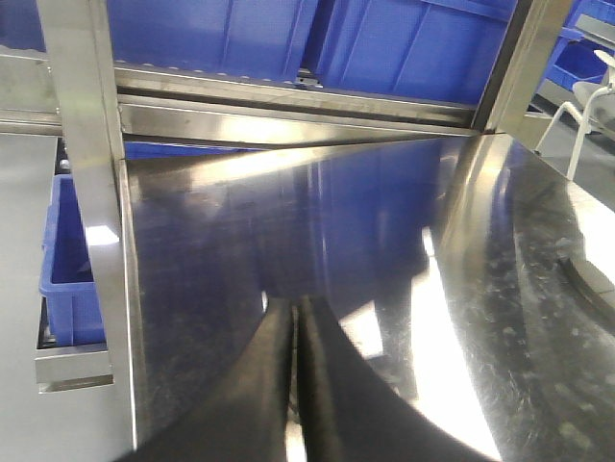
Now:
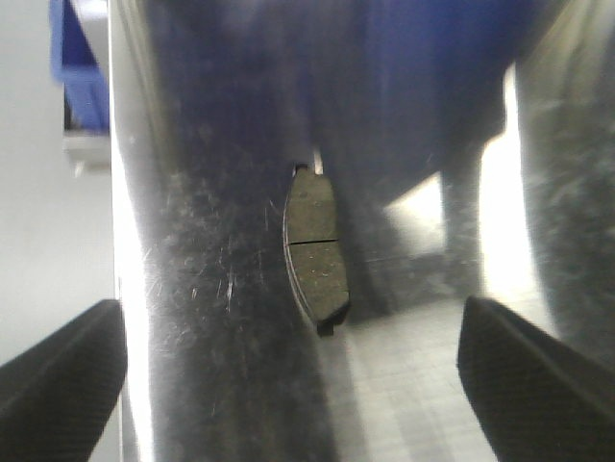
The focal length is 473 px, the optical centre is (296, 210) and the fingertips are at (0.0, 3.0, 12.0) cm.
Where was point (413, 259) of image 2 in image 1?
[362, 360]
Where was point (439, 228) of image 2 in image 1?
[378, 338]
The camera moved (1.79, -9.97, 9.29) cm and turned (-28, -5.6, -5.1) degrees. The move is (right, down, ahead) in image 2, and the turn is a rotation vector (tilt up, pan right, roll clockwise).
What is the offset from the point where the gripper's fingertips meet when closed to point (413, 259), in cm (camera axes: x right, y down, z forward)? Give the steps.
In image 1: (362, 360)
Lens distortion: small
Corrected for the turn = (362, 360) rotated by (28, 5.6, 5.1) degrees = (405, 131)
Parallax in y = 131 - 259 = -128 px
Pixels from centre = 131 - 210 = -79 px
Depth = (focal length * move down - pixels from centre * move ahead) / parallax = (473 * (-9.97) - (-79) * 9.29) / (-128) = (-4715.81 - (-733.91)) / (-128) = -3981.9 / (-128) = 31.1 cm
Right of the camera = (x - centre x) * depth / focal length = (413 - 296) * 31.1 / 473 = 7.7 cm
Down from the camera = (y - centre y) * depth / focal length = (259 - 210) * 31.1 / 473 = 3.2 cm
Offset = (right, down, depth) - fingertips = (7.7, 3.2, 31.1) - (0.0, 3.0, 12.0) = (7.7, 0.2, 19.1) cm
Between the fingers? no
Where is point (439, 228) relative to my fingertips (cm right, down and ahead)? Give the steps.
In image 1: (378, 338)
Lens distortion: small
Corrected for the turn = (378, 338) rotated by (28, 5.6, 5.1) degrees = (425, 111)
Parallax in y = 111 - 228 = -117 px
Pixels from centre = 111 - 210 = -99 px
Depth = (focal length * move down - pixels from centre * move ahead) / parallax = (473 * (-9.97) - (-99) * 9.29) / (-117) = (-4715.81 - (-919.71)) / (-117) = -3796.1 / (-117) = 32.4 cm
Right of the camera = (x - centre x) * depth / focal length = (439 - 296) * 32.4 / 473 = 9.8 cm
Down from the camera = (y - centre y) * depth / focal length = (228 - 210) * 32.4 / 473 = 1.2 cm
Offset = (right, down, depth) - fingertips = (9.8, 1.2, 32.4) - (0.0, 3.0, 12.0) = (9.8, -1.8, 20.4) cm
Between the fingers? no
